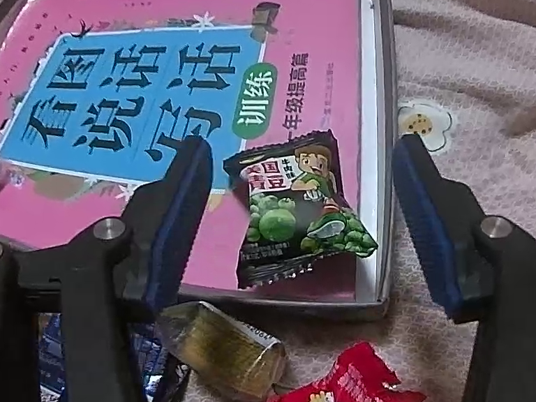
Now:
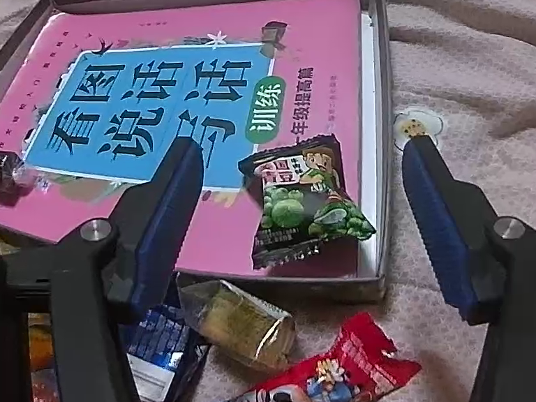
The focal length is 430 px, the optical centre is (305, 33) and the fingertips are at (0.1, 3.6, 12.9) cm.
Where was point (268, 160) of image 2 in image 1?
[256, 160]
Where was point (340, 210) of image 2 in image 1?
[338, 222]
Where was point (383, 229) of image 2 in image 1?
[386, 243]
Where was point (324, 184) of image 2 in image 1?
[319, 191]
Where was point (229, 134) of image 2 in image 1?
[214, 127]
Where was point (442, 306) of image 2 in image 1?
[449, 327]
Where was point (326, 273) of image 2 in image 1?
[320, 296]
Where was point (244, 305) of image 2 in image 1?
[228, 330]
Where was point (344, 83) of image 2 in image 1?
[342, 71]
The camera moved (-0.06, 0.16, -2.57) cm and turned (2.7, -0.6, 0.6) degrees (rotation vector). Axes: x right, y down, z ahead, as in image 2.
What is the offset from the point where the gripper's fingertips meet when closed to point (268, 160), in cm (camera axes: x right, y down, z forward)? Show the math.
Match in image 1: (256, 160)
Lens distortion: small
Corrected for the turn = (256, 160) rotated by (-2.7, 0.6, -0.6) degrees = (261, 183)
Parallax in y = 183 - 160 = 23 px
Pixels from centre = 183 - 33 = 150 px
Depth = (focal length · move down - pixels from centre · move ahead) / parallax = (430 · 0.16 - 150 · (-2.57)) / 23 = (68.8 - (-385.5)) / 23 = 454.3 / 23 = 19.8 cm
Right of the camera ≈ -1.8 cm
Down from the camera ≈ 6.0 cm
From the fingertips = (right, down, depth) - fingertips = (-1.8, 6.0, 19.8) - (0.1, 3.6, 12.9) = (-1.9, 2.4, 6.9) cm
Would the fingertips close on that exact spot? no
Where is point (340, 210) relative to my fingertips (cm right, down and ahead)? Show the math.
Match in image 1: (338, 222)
Lens distortion: significant, but it mostly cancels in the depth
Corrected for the turn = (338, 222) rotated by (-2.7, 0.6, -0.6) degrees = (345, 246)
Parallax in y = 246 - 210 = 36 px
Pixels from centre = 246 - 33 = 213 px
Depth = (focal length · move down - pixels from centre · move ahead) / parallax = (430 · 0.16 - 213 · (-2.57)) / 36 = (68.8 - (-547.41)) / 36 = 616.21 / 36 = 17.1 cm
Right of the camera ≈ 1.5 cm
Down from the camera ≈ 7.5 cm
From the fingertips = (right, down, depth) - fingertips = (1.5, 7.5, 17.1) - (0.1, 3.6, 12.9) = (1.4, 3.9, 4.2) cm
Would the fingertips close on that exact spot? no
